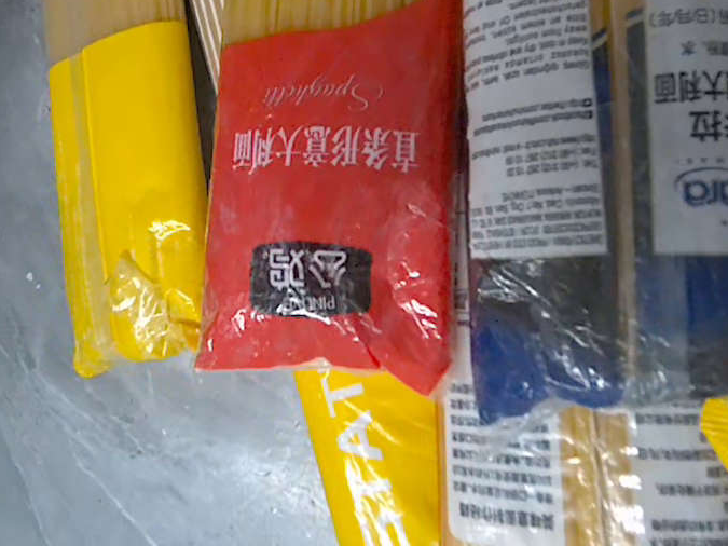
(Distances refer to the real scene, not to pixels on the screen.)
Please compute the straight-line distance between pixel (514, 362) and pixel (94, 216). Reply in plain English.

Somewhere around 18.0cm.

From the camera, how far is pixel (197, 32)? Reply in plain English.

Close to 28.3cm.

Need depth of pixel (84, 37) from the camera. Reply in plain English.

28.8cm from the camera.

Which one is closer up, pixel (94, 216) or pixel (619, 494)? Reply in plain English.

Pixel (619, 494) is closest.

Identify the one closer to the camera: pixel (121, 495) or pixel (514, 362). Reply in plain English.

Pixel (514, 362), by the look of it.

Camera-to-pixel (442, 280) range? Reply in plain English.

The depth is 22.5cm.

